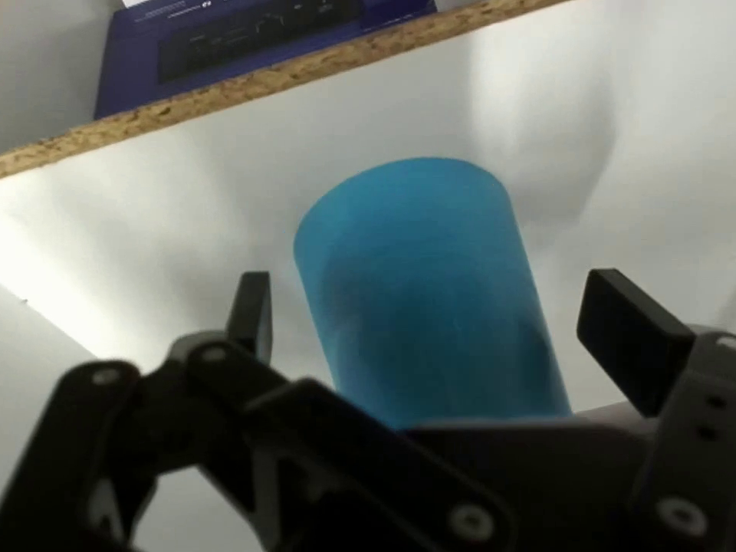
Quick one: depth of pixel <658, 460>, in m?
About 0.079 m.

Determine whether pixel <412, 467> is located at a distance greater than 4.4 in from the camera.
No.

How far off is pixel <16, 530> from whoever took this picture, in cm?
About 7.0 cm.

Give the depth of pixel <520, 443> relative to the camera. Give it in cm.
About 9.2 cm.

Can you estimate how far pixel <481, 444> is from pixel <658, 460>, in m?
About 0.025 m.

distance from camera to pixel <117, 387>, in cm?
About 9.8 cm.

